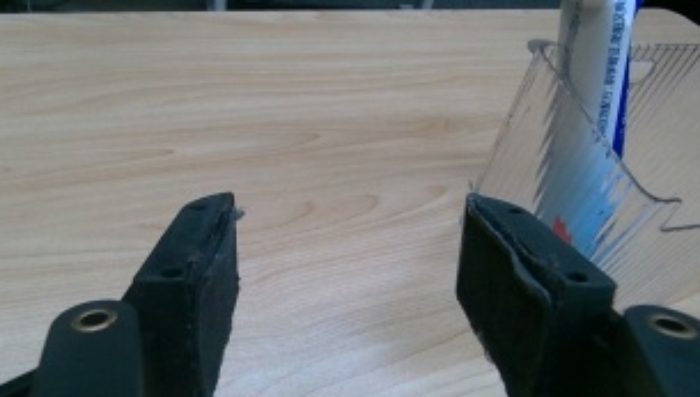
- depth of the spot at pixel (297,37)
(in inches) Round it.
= 17
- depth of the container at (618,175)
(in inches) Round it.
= 8
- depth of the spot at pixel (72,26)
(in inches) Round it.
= 15
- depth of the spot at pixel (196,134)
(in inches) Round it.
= 13
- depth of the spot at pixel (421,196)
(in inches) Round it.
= 13
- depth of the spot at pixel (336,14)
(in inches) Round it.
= 18
